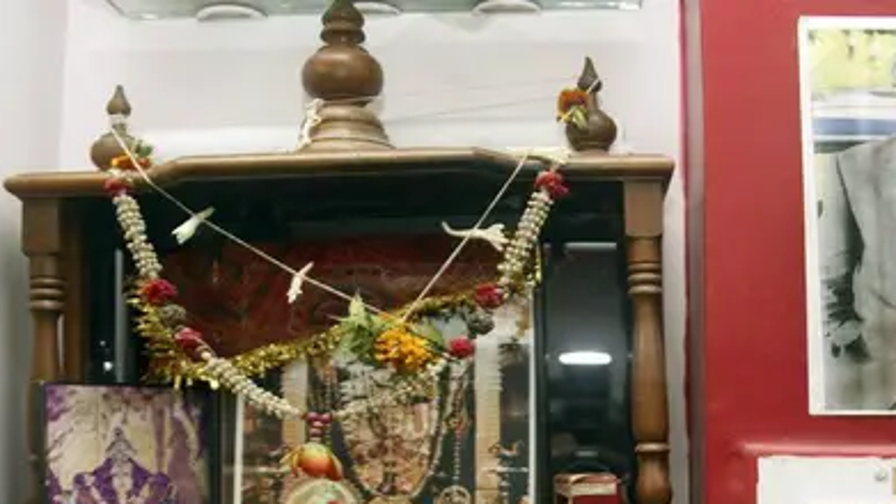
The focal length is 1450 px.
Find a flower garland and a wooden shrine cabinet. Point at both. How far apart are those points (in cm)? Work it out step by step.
Flower garland: at (349, 335), depth ≈ 110.2 cm
Wooden shrine cabinet: at (360, 205), depth ≈ 117.8 cm
Offset in the image plane ≈ 11.3 cm
Depth offset = 117.8 − 110.2 = 7.6 cm
Distance = √(offset in the image plane² + depth offset²) = √(11.3² + 7.6²) = 13.6 cm
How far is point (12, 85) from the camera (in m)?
1.169
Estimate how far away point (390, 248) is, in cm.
119.2
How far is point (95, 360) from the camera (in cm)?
118.6
